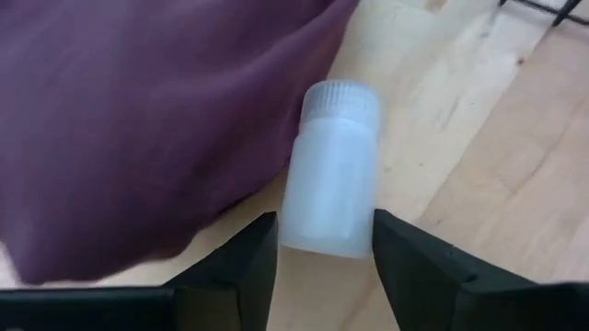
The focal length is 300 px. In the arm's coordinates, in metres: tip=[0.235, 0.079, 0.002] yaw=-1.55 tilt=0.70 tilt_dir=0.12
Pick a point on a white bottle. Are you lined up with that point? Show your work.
White bottle: at (329, 170)
Going straight down, the gripper lands at: (324, 220)
Error right in the picture ≈ 0.001 m
Error up in the picture ≈ 0.015 m
Picture right, in the arm's axes = (cos(yaw), sin(yaw)) = (cos(-1.55), sin(-1.55)) = (0.021, -1.000)
Picture up, in the arm's axes = (-sin(yaw), cos(yaw)) = (1.000, 0.021)
Move = error right * picture right + error up * picture up = 0.001 * (0.021, -1.000) + 0.015 * (1.000, 0.021) = (0.015, -0.001) m
New position = tip + move = (0.235, 0.079) + (0.015, -0.001) = (0.250, 0.078) m
Distance to move = sqrt(0.015^2 + (-0.001)^2) = 0.015 m
Lined up (within 0.02 m)? 0.015 < 0.02, so yes
